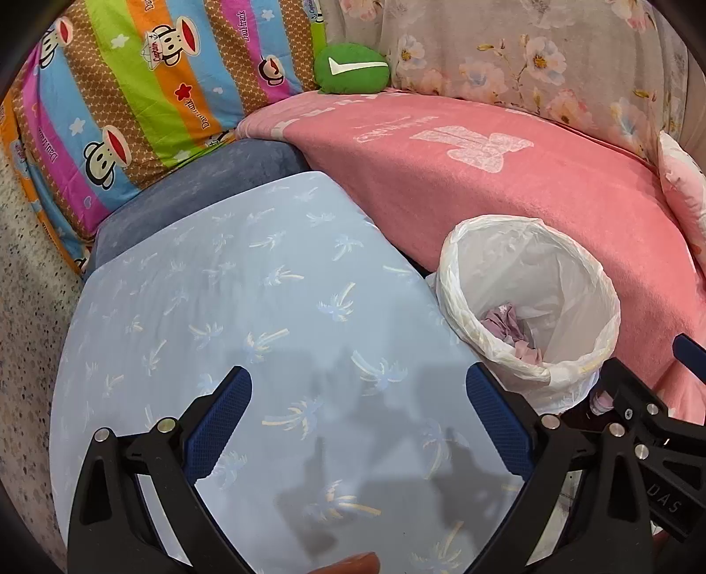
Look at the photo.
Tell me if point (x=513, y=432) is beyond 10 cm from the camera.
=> No
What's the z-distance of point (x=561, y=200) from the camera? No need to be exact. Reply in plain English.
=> The camera's distance to point (x=561, y=200) comes out to 33 cm.
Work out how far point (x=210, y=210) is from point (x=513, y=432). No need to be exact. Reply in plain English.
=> distance from point (x=210, y=210) to point (x=513, y=432) is roughly 58 cm
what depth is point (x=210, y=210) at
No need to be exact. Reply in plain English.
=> Relative to the camera, point (x=210, y=210) sits at a depth of 48 cm.
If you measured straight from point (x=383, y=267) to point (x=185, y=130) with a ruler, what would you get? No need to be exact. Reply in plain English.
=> The segment joining point (x=383, y=267) and point (x=185, y=130) has a length of 95 cm.
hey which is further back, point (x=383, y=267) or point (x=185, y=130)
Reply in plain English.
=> Of point (x=383, y=267) and point (x=185, y=130), the more remote from the camera is point (x=185, y=130).
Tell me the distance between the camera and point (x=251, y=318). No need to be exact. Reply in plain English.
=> Looking through the camera, point (x=251, y=318) is about 29 cm away.
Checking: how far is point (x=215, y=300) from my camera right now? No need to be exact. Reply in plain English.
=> The depth of point (x=215, y=300) is 31 cm.
